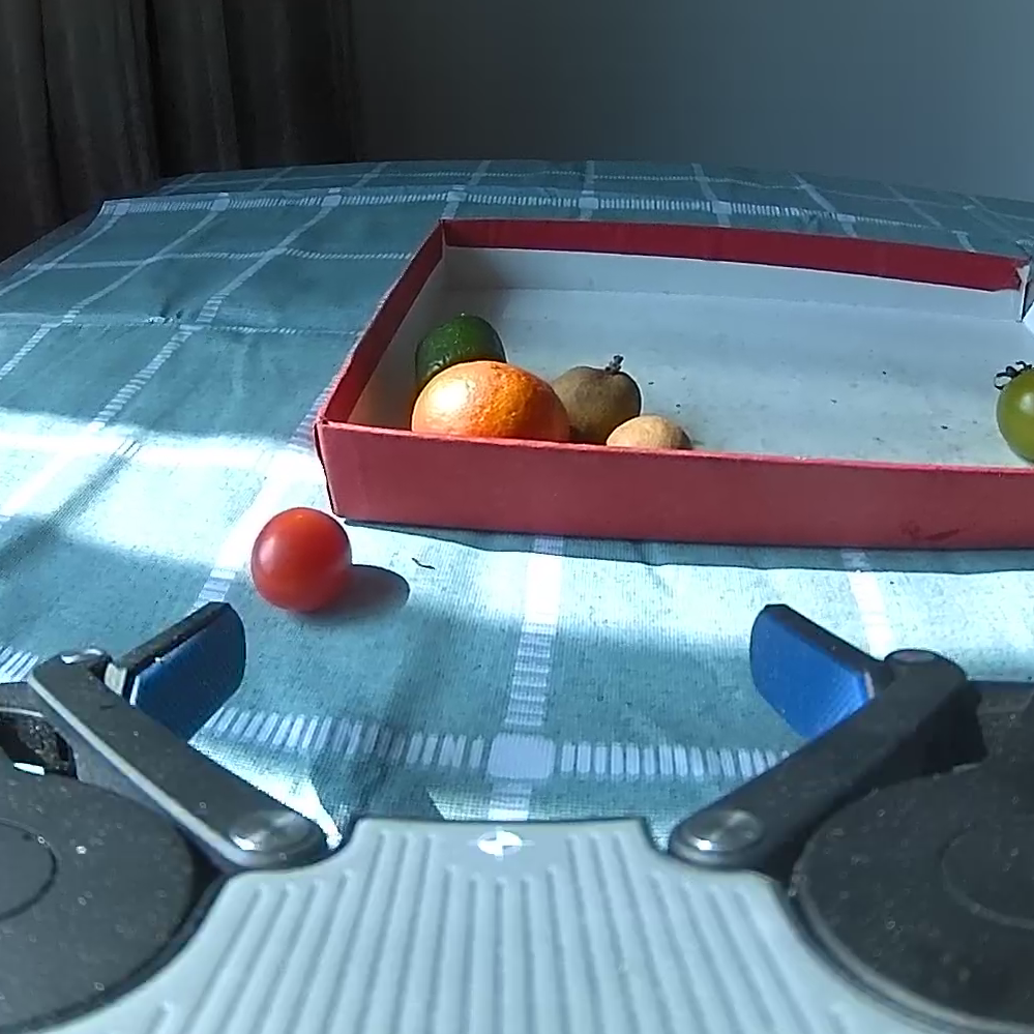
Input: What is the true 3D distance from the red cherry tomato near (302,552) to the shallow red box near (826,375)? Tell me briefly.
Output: About 21.7 cm.
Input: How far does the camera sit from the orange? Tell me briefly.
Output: Roughly 20.8 cm from the viewpoint.
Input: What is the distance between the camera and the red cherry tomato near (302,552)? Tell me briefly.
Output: Somewhere near 18.6 cm.
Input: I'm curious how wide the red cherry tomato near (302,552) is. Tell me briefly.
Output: Just about 2.6 cm.
